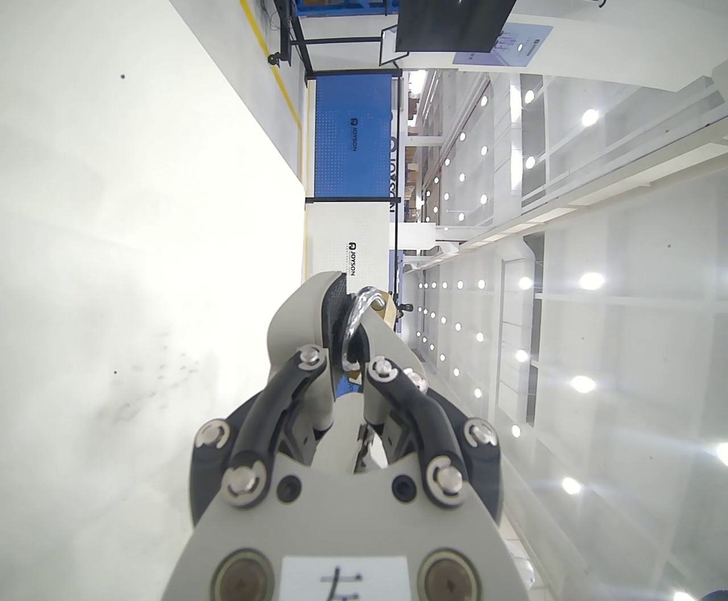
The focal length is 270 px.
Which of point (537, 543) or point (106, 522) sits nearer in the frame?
point (106, 522)

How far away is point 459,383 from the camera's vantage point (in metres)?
6.973

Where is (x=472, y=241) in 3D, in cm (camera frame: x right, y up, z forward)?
(264.0, 130.3, 598.3)

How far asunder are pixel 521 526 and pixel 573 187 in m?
6.160

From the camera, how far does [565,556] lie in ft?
13.033

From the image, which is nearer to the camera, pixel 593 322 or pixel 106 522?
pixel 106 522

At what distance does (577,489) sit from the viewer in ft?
13.084

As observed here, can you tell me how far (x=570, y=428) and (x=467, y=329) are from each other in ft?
9.762

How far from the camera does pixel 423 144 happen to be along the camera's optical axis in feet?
22.448

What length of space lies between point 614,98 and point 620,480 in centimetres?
530.9

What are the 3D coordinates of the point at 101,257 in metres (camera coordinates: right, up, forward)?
(-0.175, 0.030, 0.179)

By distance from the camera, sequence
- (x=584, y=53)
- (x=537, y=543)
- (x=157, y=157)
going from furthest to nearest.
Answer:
(x=537, y=543) → (x=584, y=53) → (x=157, y=157)

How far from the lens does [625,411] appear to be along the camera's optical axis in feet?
11.344

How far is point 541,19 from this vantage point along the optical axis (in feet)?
6.422

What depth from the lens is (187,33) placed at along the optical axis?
23.6cm

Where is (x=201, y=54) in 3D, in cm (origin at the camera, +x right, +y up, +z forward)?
(-15.7, 25.1, 25.9)

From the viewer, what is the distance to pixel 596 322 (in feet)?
12.979

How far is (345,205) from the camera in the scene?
10.125 feet

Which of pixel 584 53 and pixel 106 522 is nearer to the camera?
pixel 106 522

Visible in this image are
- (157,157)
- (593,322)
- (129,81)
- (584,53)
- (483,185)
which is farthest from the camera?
(483,185)

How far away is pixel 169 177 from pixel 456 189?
24.661ft

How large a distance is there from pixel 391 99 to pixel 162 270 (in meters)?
3.490

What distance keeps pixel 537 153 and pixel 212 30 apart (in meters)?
5.506
